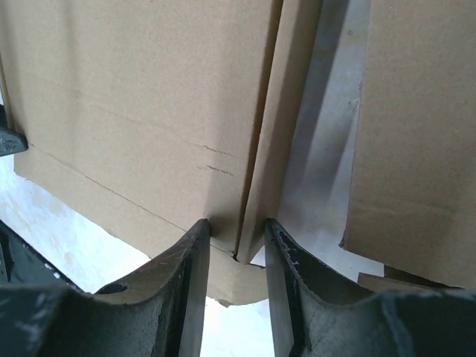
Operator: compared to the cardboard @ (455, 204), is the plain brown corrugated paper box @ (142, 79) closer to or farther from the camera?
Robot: farther
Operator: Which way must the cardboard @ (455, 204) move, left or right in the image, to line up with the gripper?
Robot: left
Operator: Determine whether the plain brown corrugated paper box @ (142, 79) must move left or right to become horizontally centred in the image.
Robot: right
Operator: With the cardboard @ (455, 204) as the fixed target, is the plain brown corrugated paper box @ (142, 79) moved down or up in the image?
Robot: down
